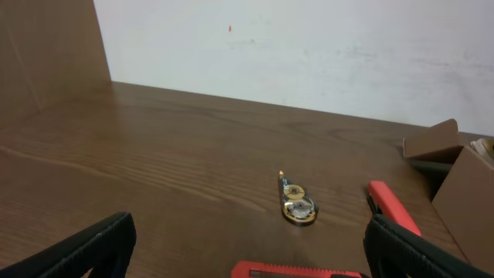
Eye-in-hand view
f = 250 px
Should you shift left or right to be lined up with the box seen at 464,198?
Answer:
right
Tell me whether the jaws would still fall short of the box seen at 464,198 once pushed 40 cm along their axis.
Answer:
no
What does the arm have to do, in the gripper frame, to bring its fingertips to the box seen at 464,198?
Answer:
25.7 cm to the right; 12.0 cm down; 16.4 cm forward
